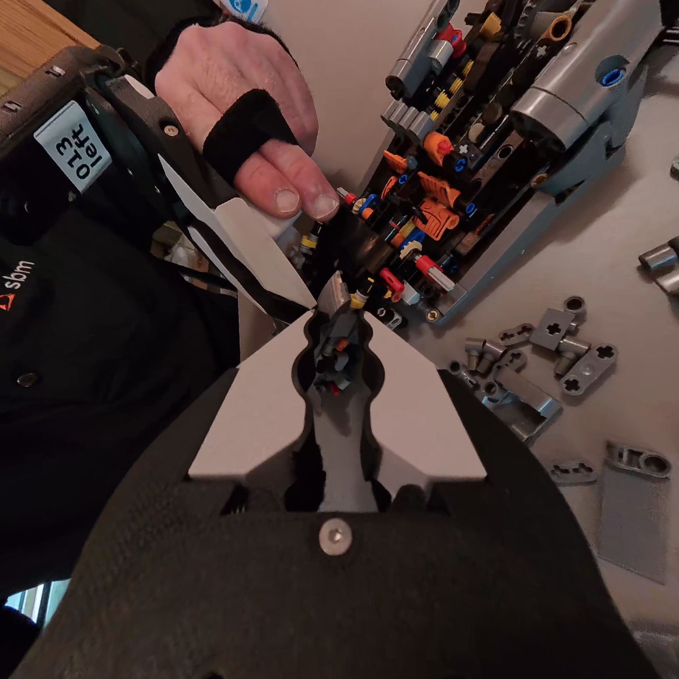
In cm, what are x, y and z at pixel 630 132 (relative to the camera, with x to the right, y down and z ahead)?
(12.0, -8.6, 11.8)

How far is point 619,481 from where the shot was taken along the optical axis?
0.100m

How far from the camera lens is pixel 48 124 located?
14.1cm

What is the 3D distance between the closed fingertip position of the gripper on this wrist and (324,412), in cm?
8.6

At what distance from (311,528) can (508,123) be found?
0.159m

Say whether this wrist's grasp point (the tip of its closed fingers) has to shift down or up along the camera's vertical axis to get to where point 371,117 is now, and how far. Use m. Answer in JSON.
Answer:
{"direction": "up", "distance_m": 0.162}

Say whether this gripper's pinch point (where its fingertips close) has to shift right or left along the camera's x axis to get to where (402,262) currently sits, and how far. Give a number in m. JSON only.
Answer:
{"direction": "right", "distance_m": 0.032}

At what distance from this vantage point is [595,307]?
4.53 inches

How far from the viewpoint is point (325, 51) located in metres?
0.295

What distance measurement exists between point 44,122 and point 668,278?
27.8 centimetres

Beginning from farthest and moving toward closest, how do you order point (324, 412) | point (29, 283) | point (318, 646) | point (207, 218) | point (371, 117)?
point (29, 283) > point (371, 117) > point (324, 412) > point (207, 218) > point (318, 646)

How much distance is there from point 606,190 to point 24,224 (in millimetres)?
280

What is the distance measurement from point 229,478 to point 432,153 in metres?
0.140

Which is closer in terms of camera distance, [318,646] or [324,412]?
[318,646]

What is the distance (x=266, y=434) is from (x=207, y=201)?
0.376 ft

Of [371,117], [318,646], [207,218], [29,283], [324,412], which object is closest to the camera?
[318,646]

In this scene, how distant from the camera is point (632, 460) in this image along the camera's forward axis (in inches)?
3.83

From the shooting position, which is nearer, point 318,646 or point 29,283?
point 318,646

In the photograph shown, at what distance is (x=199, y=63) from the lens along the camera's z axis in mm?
140

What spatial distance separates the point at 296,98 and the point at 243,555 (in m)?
0.220

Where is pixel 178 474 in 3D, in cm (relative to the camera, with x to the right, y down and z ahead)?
(-3.5, 3.0, 6.3)

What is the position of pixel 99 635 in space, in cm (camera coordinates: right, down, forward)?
(-3.3, 4.0, 3.9)

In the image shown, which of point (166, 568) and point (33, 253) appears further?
point (33, 253)

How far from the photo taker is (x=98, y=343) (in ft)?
0.880

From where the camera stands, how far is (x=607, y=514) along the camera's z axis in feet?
0.329

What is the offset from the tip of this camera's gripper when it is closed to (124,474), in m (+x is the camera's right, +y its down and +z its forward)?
(-0.187, 0.132, 0.095)

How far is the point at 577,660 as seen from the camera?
0.123ft
